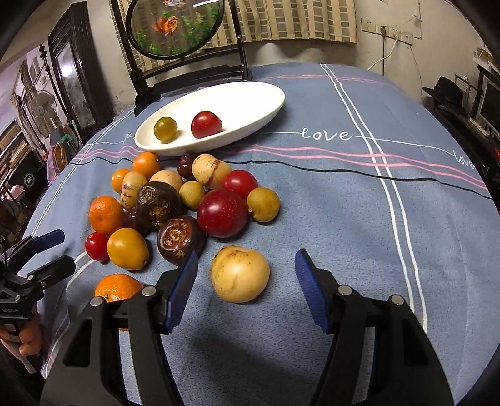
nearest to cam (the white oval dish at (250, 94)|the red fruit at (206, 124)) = the red fruit
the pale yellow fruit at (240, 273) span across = 3.6 cm
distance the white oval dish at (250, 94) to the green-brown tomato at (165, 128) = 17.6 cm
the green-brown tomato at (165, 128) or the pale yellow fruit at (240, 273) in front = the pale yellow fruit
